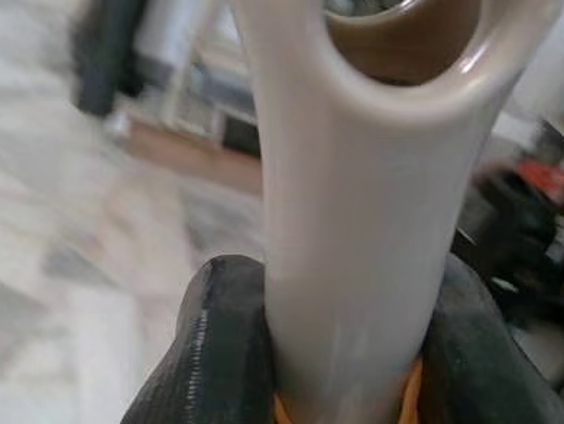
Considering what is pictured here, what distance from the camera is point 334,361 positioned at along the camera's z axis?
6.9cm

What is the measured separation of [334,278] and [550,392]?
0.089 ft

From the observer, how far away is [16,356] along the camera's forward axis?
1.001m

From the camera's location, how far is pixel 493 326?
0.234 ft

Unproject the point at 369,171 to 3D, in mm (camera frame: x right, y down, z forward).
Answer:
(9, -4, 58)

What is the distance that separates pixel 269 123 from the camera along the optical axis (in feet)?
0.200

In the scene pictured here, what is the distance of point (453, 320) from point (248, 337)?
2.5 cm

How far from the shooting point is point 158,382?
6.5 centimetres

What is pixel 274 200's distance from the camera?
64 millimetres

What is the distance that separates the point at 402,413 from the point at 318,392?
0.037 feet

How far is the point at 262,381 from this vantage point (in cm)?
6.4

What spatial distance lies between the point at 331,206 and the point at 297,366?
23 millimetres

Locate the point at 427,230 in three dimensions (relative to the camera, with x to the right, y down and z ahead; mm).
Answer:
(15, 2, 62)

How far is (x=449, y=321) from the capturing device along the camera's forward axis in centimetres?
7.2

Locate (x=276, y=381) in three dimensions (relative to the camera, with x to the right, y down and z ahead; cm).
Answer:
(-0.1, 2.2, 7.5)

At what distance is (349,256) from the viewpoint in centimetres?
6.2
